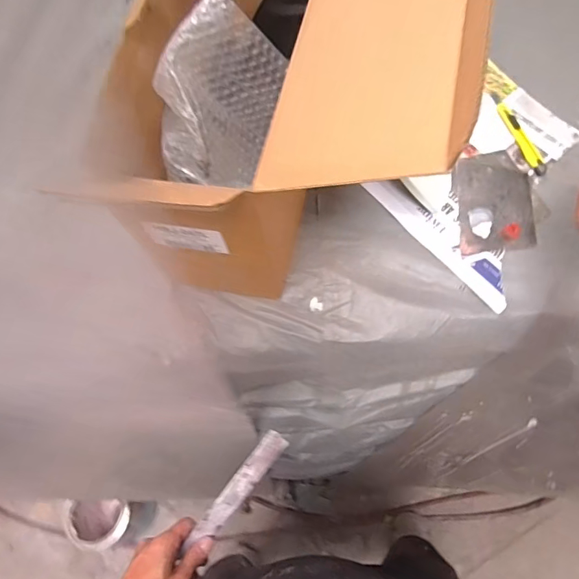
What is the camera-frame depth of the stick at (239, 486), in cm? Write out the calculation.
Edge pixels: (275, 431), (179, 557)
Physical size parallel to the image plane ≈ 20.0 cm
Apparent size = √((275 − 179)² + (557 − 431)²) = 158 px
Focal length ≈ 440 px
Depth = focal length × physical size / apparent size = 440 × 20.0 / 158 = 55.7 cm
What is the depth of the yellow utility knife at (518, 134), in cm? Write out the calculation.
Edge pixels: (496, 104), (543, 173)
Physical size parallel to the image plane ≈ 11.8 cm
Apparent size = √((543 − 496)² + (173 − 104)²) = 83 px
Depth = focal length × physical size / apparent size = 440 × 11.8 / 83 = 62.6 cm
